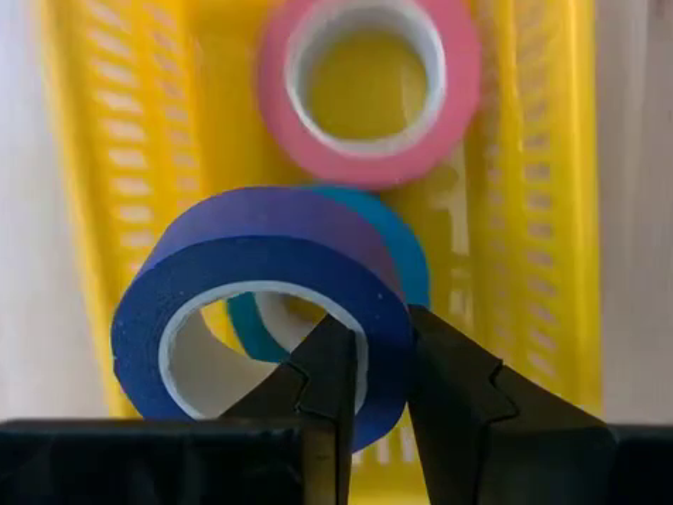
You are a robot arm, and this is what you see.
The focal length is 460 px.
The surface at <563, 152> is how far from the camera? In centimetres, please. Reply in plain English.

Looking through the camera, the surface at <563, 152> is about 9.1 centimetres away.

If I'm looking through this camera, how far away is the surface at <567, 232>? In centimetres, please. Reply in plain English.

From the viewpoint of this photo, the surface at <567, 232> is 9.3 centimetres away.

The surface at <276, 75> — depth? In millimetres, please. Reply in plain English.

In camera coordinates, the surface at <276, 75> has a depth of 123 millimetres.

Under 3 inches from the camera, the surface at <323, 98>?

No

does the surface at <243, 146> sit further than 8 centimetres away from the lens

Yes

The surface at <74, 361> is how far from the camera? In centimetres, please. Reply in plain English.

The surface at <74, 361> sits 17.1 centimetres from the camera.

